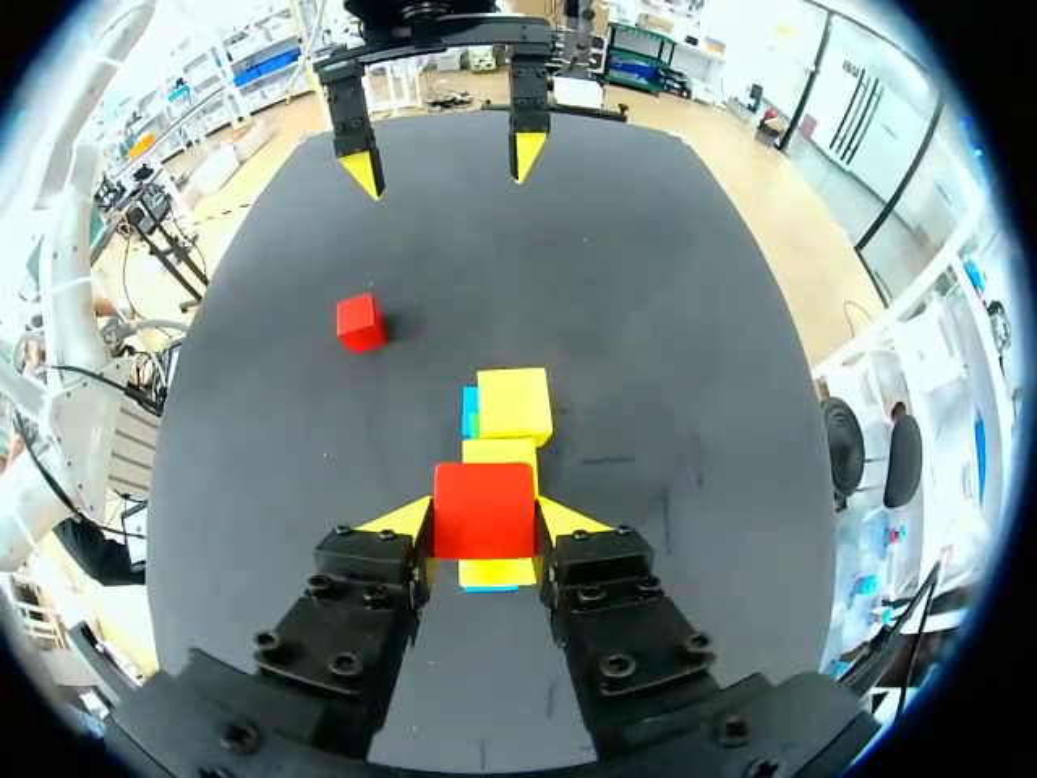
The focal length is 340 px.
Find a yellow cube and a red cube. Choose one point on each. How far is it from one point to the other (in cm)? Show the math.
Yellow cube: pixel (512, 396), depth ≈ 14.3 cm
Red cube: pixel (358, 315), depth ≈ 23.2 cm
Difference in the image plane ≈ 12.0 cm
Depth difference = 23.2 − 14.3 = 8.9 cm
Straight-line distance = √(difference in the image plane² + depth difference²) = √(12.0² + 8.9²) = 14.9 cm
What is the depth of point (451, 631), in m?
0.173
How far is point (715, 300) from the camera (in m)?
0.275
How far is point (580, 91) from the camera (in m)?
1.531
